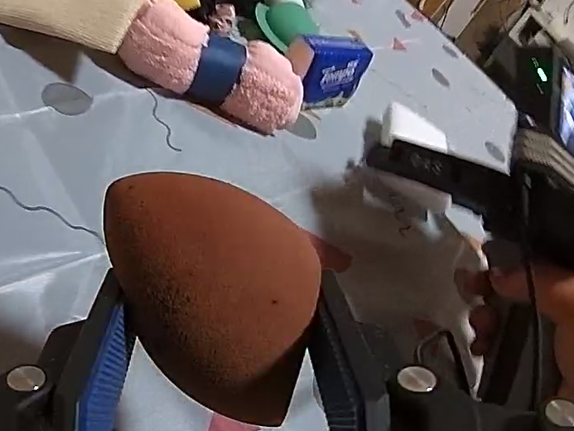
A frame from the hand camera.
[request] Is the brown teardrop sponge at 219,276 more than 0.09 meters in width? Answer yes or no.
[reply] No.
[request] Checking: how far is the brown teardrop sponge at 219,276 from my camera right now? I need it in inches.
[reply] 3.9 inches.
